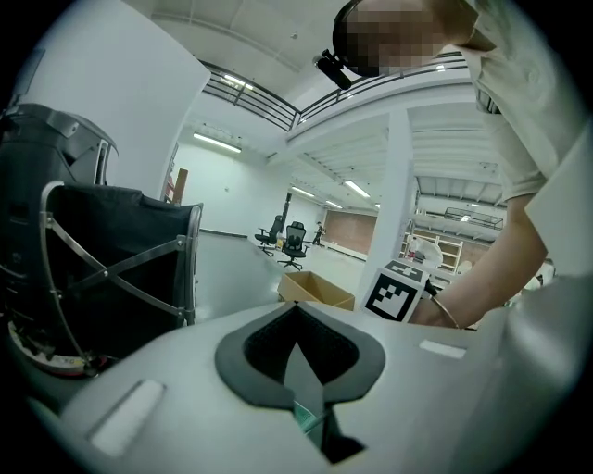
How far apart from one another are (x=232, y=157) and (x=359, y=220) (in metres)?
4.752

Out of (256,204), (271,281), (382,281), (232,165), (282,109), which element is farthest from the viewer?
(256,204)

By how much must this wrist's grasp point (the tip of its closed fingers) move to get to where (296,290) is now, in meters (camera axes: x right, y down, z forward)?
(-0.013, 0.438, 1.074)

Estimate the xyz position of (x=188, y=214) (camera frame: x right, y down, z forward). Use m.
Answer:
(-0.285, -0.054, 0.314)

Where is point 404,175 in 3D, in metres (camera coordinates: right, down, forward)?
(0.990, -0.547, 1.044)

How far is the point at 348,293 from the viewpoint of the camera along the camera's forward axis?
122.3 centimetres

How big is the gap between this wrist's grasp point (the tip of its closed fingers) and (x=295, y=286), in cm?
116.4

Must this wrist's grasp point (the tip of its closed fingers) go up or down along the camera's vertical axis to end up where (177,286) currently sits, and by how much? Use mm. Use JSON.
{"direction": "down", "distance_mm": 97}

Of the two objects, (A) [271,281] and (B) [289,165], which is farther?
(B) [289,165]

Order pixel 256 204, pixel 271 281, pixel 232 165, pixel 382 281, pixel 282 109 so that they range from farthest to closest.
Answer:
pixel 256 204 > pixel 232 165 > pixel 282 109 > pixel 271 281 > pixel 382 281

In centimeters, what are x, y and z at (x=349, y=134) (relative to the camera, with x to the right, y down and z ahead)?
(81.8, -154.7, 181.4)

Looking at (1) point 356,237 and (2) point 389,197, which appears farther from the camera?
(1) point 356,237

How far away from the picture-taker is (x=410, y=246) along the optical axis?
1.096 meters

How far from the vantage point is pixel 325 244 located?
5806 mm

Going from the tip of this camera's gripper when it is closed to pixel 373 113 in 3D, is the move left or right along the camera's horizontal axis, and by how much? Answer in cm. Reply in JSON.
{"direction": "right", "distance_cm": 95.6}

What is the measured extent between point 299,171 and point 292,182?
1.571 ft

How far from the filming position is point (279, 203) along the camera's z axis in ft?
14.495

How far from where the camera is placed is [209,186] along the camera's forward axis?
10.356ft

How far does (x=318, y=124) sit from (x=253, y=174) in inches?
91.63

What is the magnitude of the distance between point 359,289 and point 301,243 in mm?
2330

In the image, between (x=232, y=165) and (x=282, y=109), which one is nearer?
(x=282, y=109)

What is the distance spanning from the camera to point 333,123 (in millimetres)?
1822

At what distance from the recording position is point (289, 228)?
138.86 inches

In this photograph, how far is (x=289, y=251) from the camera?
3184 millimetres

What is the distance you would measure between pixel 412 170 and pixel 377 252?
89.2 cm

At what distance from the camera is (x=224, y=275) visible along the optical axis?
1.565 metres

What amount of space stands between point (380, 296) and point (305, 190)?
198.63 inches
